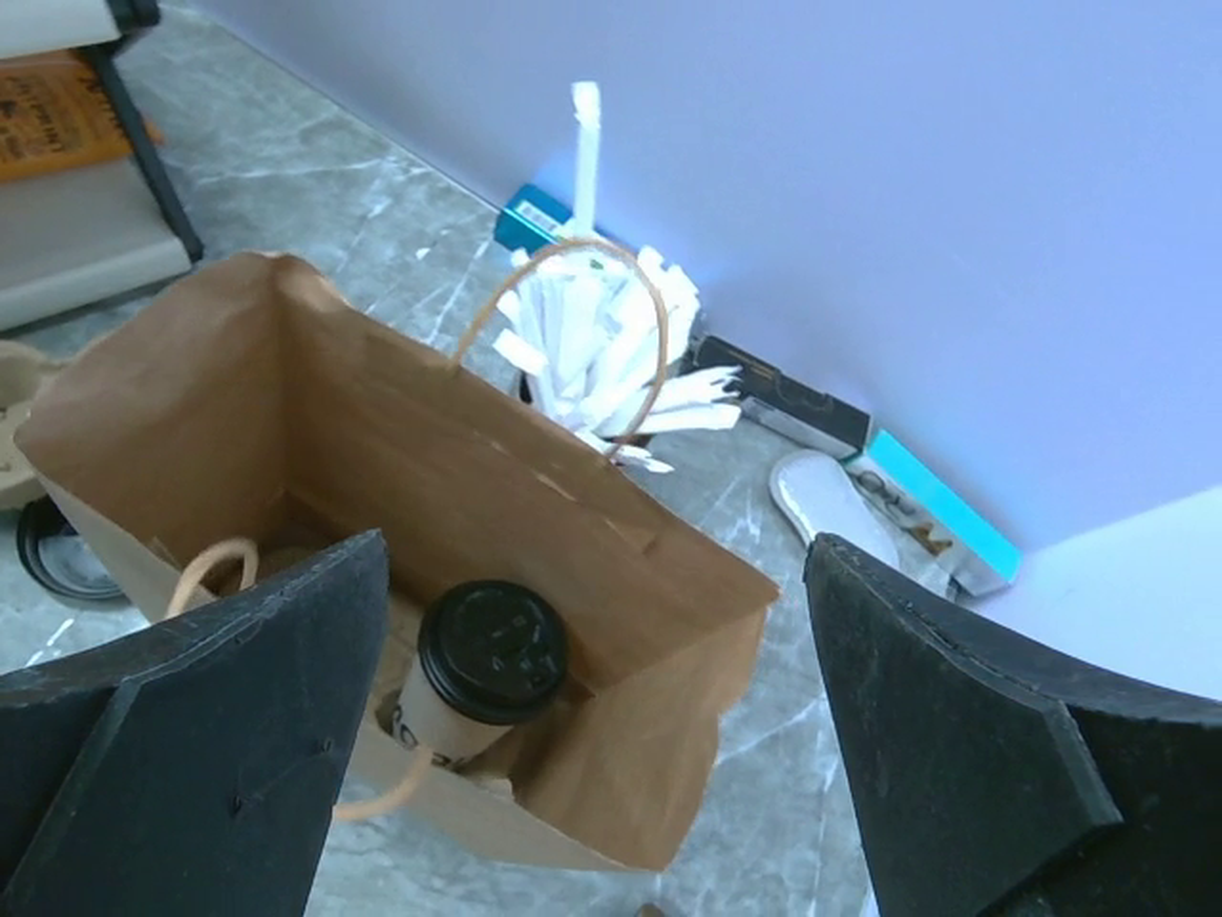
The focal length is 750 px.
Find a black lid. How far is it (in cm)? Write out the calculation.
Position in the image: (493, 648)
Edge pixels: (421, 653), (566, 653)
Size in the image = 566 - 421 = 145 px
Physical size ≈ 8.3 cm
Depth = focal length × physical size / size in the image = 750 × 8.3 / 145 = 42.9 cm
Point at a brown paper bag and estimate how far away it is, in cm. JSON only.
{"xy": [252, 409], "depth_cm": 38.3}
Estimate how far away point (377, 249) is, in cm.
67.6
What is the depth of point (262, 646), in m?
0.097
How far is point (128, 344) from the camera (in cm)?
27.6
